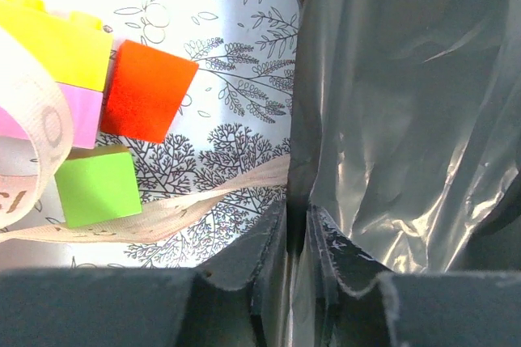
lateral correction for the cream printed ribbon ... Left 7.0 centimetres.
